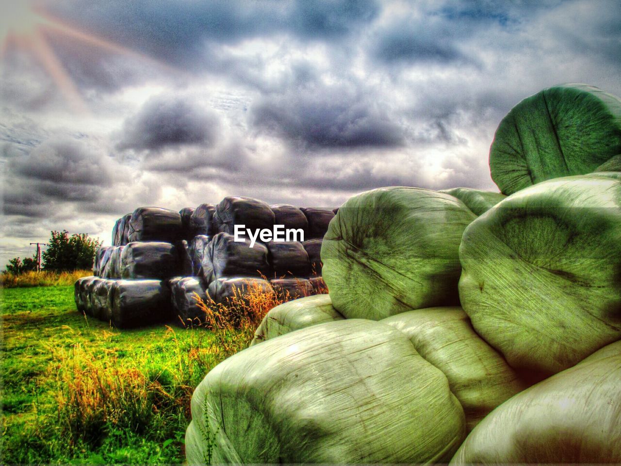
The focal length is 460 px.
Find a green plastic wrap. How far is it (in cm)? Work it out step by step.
Position in the image: (394, 252)
Opposite edges: (328, 287), (470, 211)
Size in the image = sqrt((470 - 328)**2 + (287 - 211)**2) = 161 px
True size ~ 146.7 cm
Depth = focal length * true size / size in the image = 460 * 146.7 / 161 = 419.1 cm
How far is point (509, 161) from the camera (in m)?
4.342
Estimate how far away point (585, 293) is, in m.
3.370
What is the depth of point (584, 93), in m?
3.931
